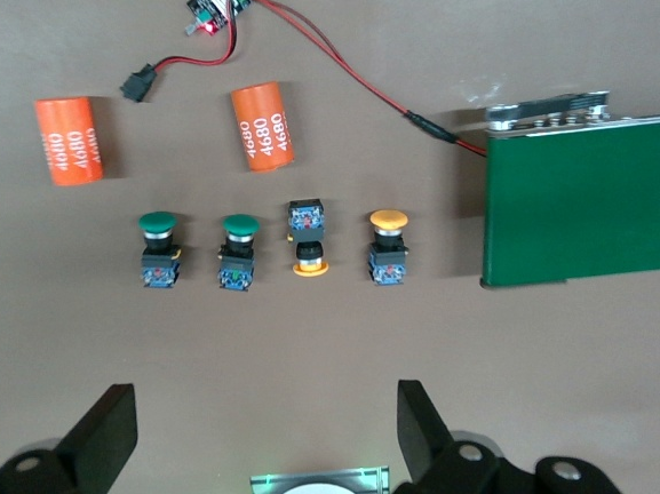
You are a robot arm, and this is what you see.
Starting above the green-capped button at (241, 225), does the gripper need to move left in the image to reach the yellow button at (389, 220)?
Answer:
no
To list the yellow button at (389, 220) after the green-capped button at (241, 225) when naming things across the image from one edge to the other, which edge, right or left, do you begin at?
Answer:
left
